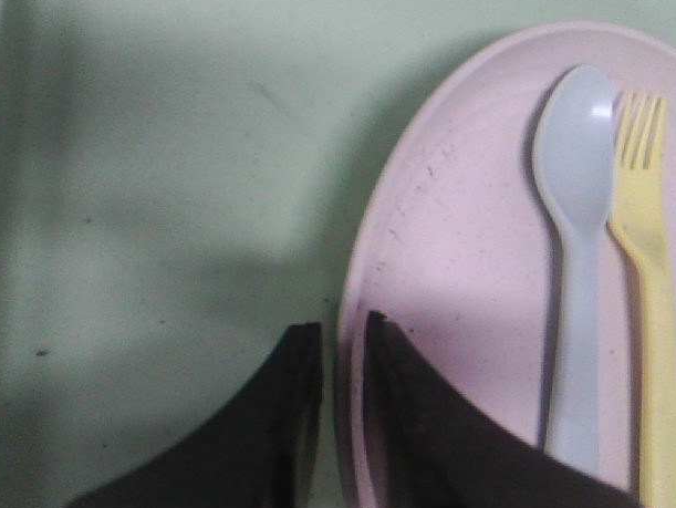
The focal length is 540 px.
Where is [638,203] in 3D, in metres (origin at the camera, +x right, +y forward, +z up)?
(0.102, 0.184, 0.017)

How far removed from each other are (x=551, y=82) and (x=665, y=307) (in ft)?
0.28

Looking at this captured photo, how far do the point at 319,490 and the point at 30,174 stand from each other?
98 millimetres

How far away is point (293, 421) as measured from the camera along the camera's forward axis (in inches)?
3.30

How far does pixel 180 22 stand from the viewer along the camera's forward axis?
0.13 m

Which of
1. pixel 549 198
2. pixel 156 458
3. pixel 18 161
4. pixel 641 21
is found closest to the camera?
pixel 156 458

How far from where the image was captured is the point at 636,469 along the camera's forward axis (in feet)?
0.60

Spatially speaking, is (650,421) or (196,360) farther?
(650,421)

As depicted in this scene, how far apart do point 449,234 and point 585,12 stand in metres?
0.11

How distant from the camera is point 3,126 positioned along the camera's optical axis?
108 mm

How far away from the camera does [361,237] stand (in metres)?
0.13

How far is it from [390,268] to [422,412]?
0.07 m

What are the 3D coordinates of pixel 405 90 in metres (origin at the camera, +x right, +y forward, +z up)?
(0.020, 0.159, 0.049)

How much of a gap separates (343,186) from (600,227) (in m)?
0.09

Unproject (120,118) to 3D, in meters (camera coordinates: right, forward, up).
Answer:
(-0.050, 0.124, 0.031)

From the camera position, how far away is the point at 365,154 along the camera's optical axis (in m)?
0.15

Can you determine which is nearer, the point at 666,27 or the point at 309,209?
the point at 309,209

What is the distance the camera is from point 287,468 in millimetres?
80

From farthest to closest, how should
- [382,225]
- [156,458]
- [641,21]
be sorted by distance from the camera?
[641,21], [382,225], [156,458]

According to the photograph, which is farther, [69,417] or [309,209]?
[309,209]

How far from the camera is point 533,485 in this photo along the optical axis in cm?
6.2

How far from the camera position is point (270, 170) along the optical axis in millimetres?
139
